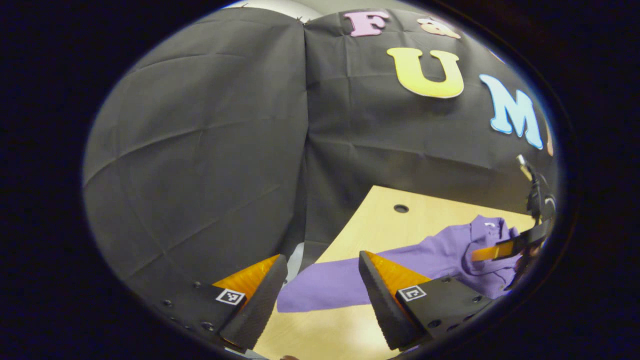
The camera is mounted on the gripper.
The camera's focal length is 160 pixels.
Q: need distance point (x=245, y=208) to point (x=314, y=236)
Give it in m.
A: 0.63 m or so.
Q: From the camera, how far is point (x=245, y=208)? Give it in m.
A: The depth is 0.67 m.
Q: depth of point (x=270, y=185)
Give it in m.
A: It's roughly 0.78 m from the lens.
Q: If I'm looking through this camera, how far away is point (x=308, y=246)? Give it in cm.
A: Looks like 111 cm.
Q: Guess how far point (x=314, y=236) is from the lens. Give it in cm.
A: Estimated at 113 cm.
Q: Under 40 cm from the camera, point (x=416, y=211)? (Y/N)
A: N
